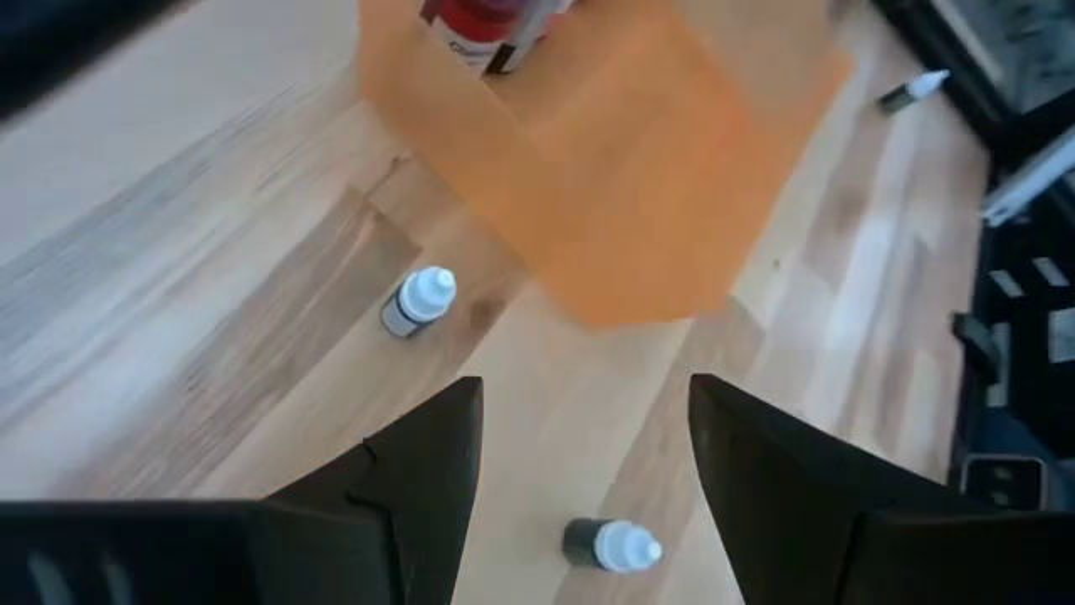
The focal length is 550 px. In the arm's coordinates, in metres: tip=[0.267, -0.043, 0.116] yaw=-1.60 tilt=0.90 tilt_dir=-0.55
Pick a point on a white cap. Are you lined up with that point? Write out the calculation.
White cap: at (629, 552)
Going straight down, the gripper lands at: (398, 463)
Gap right in the picture ≈ 0.075 m
Gap up in the picture ≈ -0.031 m
Picture right, in the arm's axes = (cos(yaw), sin(yaw)) = (cos(-1.60), sin(-1.60)) = (-0.029, -1.000)
Picture up, in the arm's axes = (-sin(yaw), cos(yaw)) = (1.000, -0.029)
Move = gap right × picture right + gap up × picture up = 0.075 × (-0.029, -1.000) + (-0.031) × (1.000, -0.029) = (-0.033, -0.074) m
Goal = tip + move = (0.267, -0.043) + (-0.033, -0.074) = (0.234, -0.117) m
Distance to move = √((-0.033)² + (-0.074)²) = 0.081 m
Lined up (within 0.02 m)? 0.081 ≥ 0.02, so no
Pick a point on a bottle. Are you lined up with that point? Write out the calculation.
Bottle: at (420, 301)
Going straight down, the gripper lands at: (398, 463)
Gap right in the picture ≈ -0.010 m (as if seen from straight overhead; perspective puts the point's pixel right of the landing spot)
Gap up in the picture ≈ 0.049 m
Picture right, in the arm's axes = (cos(yaw), sin(yaw)) = (cos(-1.60), sin(-1.60)) = (-0.029, -1.000)
Picture up, in the arm's axes = (-sin(yaw), cos(yaw)) = (1.000, -0.029)
Move = gap right × picture right + gap up × picture up = -0.010 × (-0.029, -1.000) + 0.049 × (1.000, -0.029) = (0.049, 0.009) m
Goal = tip + move = (0.267, -0.043) + (0.049, 0.009) = (0.316, -0.034) m
Distance to move = √(0.049² + 0.009²) = 0.050 m
Lined up (within 0.02 m)? 0.050 ≥ 0.02, so no
